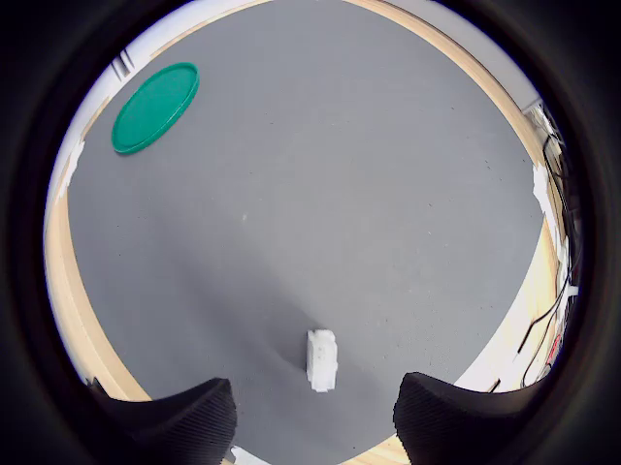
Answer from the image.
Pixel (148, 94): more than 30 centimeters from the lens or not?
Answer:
No
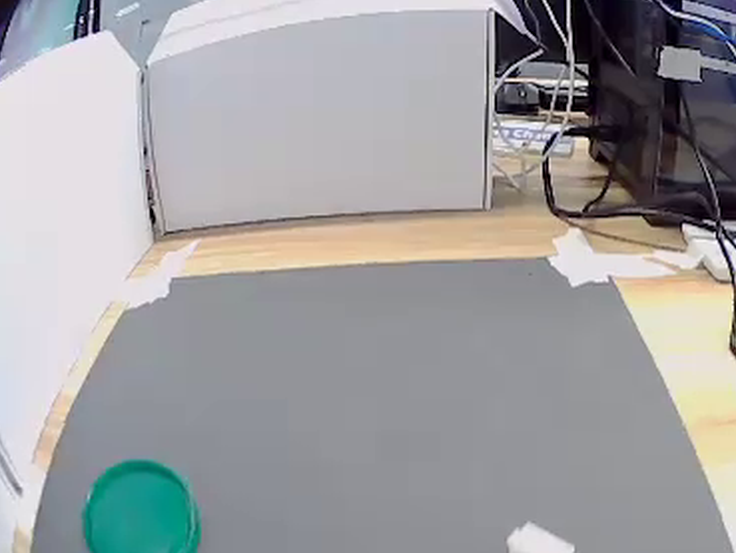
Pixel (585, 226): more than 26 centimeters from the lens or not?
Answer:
Yes
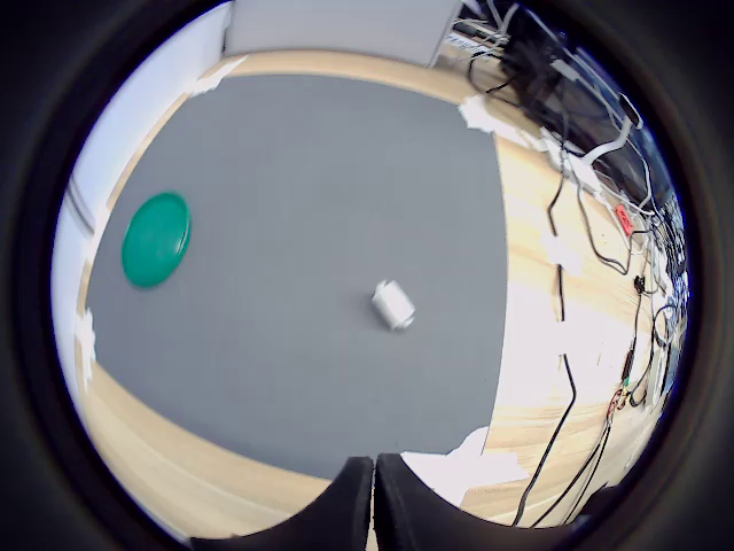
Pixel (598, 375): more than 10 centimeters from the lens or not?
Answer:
Yes
